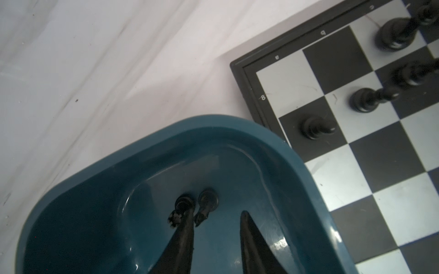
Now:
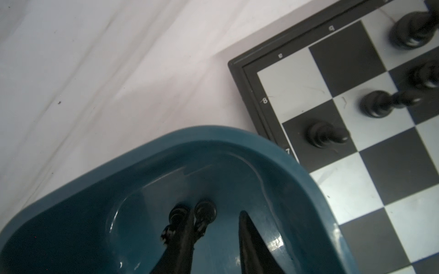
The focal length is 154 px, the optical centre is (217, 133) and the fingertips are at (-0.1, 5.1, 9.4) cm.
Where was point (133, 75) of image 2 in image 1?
[144, 75]
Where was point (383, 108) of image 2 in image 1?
[369, 103]
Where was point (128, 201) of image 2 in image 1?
[138, 190]
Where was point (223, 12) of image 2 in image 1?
[226, 19]
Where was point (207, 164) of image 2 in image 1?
[210, 156]
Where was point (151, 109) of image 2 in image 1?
[159, 106]
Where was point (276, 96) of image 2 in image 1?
[273, 93]
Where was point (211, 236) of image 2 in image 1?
[213, 223]
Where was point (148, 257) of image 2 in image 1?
[156, 241]
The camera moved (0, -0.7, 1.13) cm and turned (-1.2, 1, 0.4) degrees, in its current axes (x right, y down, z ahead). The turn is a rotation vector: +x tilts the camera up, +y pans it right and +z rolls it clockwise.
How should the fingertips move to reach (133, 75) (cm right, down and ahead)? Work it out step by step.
In image 1: (144, 75)
Lens distortion: small
Corrected for the turn = (144, 75) rotated by (1.2, -1, -0.4) degrees = (140, 71)
Shift in x = 140 - 133 = 7 px, too small to triangulate
Estimated depth ≈ 13.5 cm
Right of the camera ≈ -7.4 cm
Down from the camera ≈ -4.7 cm
Offset = (right, down, depth) - fingertips = (-7.4, -4.7, 13.5) - (-0.1, 5.1, 9.4) = (-7.3, -9.8, 4.1) cm
Between the fingers? no
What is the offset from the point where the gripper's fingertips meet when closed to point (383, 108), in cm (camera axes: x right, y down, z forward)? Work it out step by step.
In image 1: (369, 103)
Lens distortion: small
Corrected for the turn = (369, 103) rotated by (1.2, -1, -0.4) degrees = (364, 99)
Shift in x = 364 - 383 = -19 px
Pixels from centre = 364 - 217 = 147 px
Depth = (focal length · move right - pixels from centre · move ahead) / shift = (154 · 0 - 147 · 1.13) / (-19) = (0 - 166.11) / (-19) = -166.11 / (-19) = 8.7 cm
Right of the camera = (x - centre x) · depth / focal length = (383 - 217) · 8.7 / 154 = 9.4 cm
Down from the camera = (y - centre y) · depth / focal length = (108 - 133) · 8.7 / 154 = -1.4 cm
Offset = (right, down, depth) - fingertips = (9.4, -1.4, 8.7) - (-0.1, 5.1, 9.4) = (9.5, -6.5, -0.7) cm
Between the fingers? no
